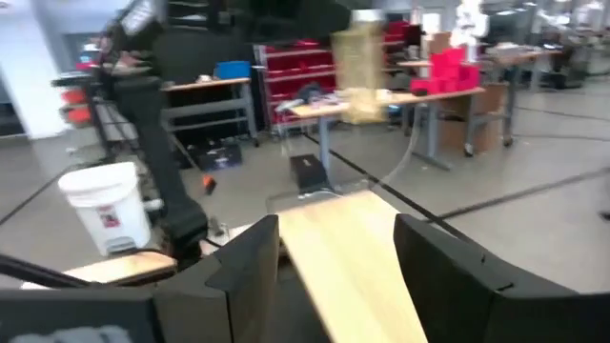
> Is pixel (373, 172) or is pixel (334, 233) the farther one from the camera?
pixel (373, 172)
> Please compare pixel (157, 127) and pixel (579, 274) and say which is nearer to the camera.
pixel (157, 127)
> Verify: pixel (141, 238) has smaller depth from the camera than pixel (458, 151).
Yep.
> What is the direct line distance between pixel (579, 274) and pixel (157, 127)? (Unit: m) Number only.
2.11
> distance from pixel (244, 136) to pixel (373, 172)? (Unit: m) Number only.
1.87
> Tell me the distance from the camera to pixel (244, 136). (Unit: m) Number only.
4.13
